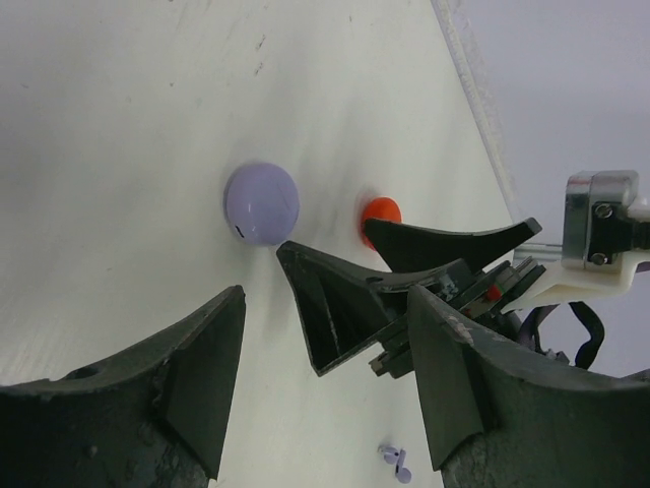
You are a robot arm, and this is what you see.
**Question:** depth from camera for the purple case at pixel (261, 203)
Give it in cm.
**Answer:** The z-distance from the camera to the purple case at pixel (261, 203) is 22.7 cm.

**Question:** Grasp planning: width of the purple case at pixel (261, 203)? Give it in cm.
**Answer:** The width across the purple case at pixel (261, 203) works out to 4.8 cm.

